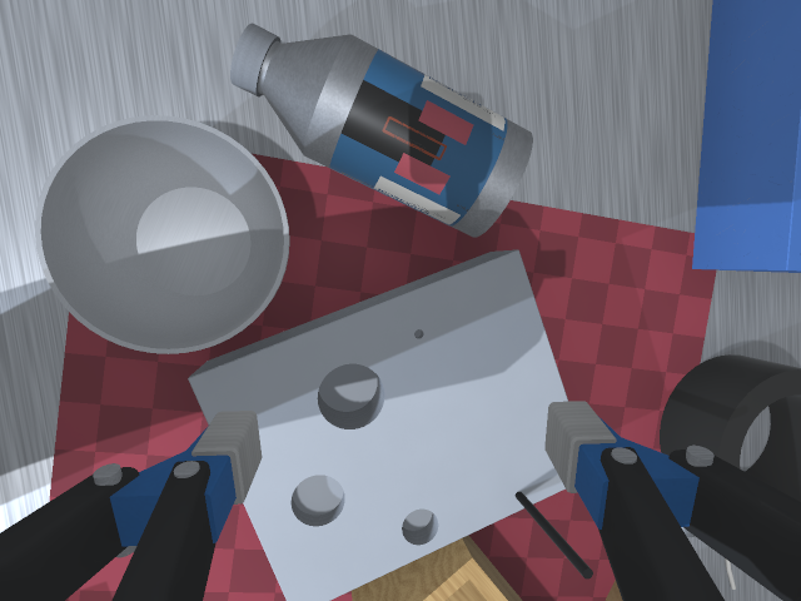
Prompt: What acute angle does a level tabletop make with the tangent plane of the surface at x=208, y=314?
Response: 51°

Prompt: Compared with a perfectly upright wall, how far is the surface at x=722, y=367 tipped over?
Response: 0°

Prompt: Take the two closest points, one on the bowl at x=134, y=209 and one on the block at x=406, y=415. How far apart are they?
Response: 12 mm

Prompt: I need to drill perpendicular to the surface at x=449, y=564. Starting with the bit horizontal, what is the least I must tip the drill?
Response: 0°

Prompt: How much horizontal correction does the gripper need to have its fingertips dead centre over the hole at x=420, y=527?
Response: 107 mm

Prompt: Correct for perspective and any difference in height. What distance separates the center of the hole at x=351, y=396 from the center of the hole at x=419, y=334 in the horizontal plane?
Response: 48 mm

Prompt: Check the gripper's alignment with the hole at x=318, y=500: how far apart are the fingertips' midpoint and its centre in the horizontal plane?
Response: 84 mm

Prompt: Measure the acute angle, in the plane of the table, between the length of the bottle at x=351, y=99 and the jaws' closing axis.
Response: 25°

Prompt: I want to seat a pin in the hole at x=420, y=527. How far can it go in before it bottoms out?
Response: 14 mm

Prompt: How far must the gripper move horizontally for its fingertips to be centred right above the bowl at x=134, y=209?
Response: 102 mm

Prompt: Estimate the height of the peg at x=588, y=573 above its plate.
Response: 68 mm

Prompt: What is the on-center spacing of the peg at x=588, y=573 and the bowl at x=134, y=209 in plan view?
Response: 227 mm

